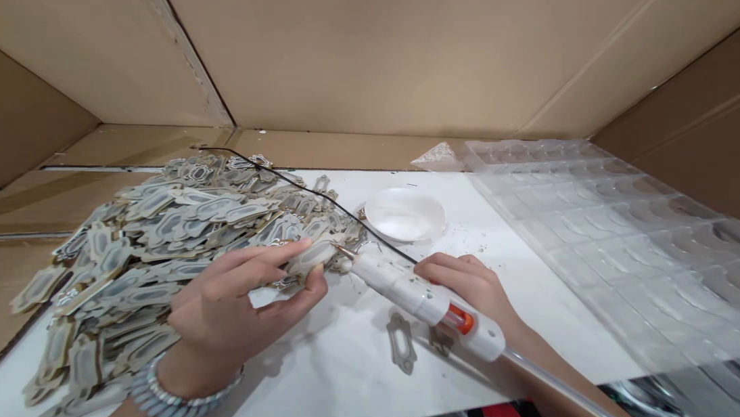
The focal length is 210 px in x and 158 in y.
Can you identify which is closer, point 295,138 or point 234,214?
point 234,214

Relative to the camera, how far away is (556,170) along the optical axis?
464mm

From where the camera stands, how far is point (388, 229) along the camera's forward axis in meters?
0.298

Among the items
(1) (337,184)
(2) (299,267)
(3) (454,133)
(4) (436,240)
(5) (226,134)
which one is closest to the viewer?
(2) (299,267)

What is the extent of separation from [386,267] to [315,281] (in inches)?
2.18

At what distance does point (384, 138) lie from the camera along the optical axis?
1.629 ft

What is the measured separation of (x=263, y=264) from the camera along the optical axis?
0.118 metres

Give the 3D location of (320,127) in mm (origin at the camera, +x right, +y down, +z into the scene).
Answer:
(-115, -251, 489)

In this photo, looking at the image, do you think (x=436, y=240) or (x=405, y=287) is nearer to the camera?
(x=405, y=287)

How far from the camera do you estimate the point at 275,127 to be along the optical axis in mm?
481

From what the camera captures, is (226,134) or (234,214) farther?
(226,134)

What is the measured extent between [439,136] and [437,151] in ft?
0.418

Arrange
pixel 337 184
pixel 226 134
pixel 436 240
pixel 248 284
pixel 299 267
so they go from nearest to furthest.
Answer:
pixel 248 284 → pixel 299 267 → pixel 436 240 → pixel 337 184 → pixel 226 134

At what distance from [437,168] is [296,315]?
0.408 m

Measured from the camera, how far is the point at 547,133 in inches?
21.46

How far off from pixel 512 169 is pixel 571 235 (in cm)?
19.0

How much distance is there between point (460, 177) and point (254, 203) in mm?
382

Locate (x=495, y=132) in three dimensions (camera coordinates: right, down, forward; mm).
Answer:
(330, -266, 543)

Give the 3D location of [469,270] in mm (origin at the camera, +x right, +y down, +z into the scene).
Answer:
(84, 69, 181)

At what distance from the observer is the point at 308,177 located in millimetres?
386

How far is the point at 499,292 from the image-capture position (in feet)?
0.582

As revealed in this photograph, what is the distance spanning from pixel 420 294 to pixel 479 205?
30.8 centimetres

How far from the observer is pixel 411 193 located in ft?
1.245
